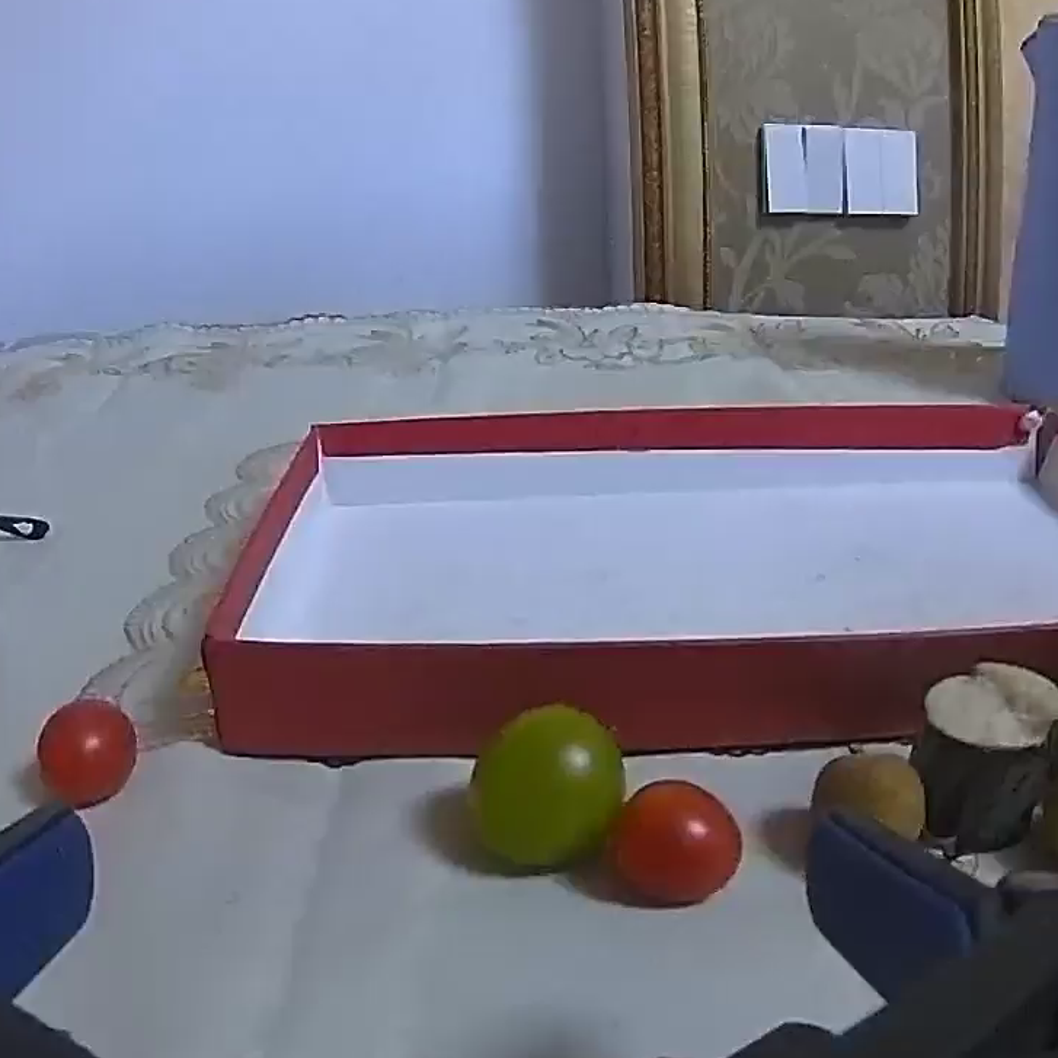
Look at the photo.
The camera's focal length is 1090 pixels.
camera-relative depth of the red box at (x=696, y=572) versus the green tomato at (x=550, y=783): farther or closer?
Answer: farther
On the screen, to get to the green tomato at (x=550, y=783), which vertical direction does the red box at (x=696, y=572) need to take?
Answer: down
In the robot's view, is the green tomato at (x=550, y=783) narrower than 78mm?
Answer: Yep
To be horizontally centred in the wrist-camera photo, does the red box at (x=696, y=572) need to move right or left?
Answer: left
